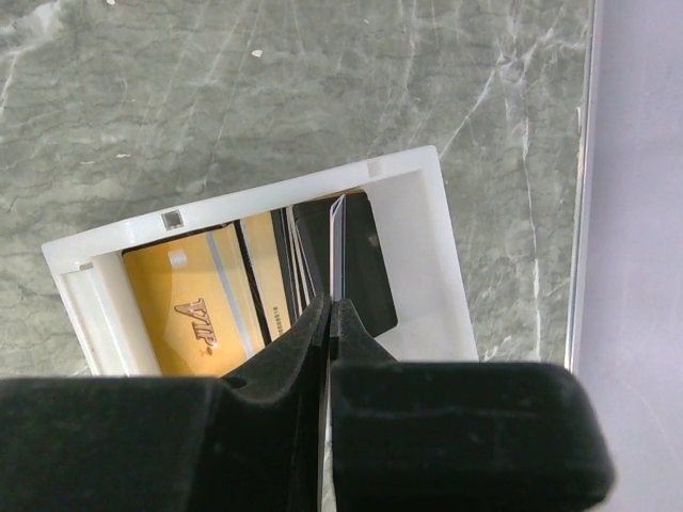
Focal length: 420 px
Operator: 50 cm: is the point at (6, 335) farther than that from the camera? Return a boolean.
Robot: false
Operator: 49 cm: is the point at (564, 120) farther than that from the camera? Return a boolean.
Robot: false
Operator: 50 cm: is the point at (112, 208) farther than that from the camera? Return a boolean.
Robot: false
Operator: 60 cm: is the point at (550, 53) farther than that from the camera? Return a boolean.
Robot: false
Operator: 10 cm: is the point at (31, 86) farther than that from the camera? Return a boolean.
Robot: true
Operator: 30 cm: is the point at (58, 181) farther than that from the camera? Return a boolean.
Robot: false
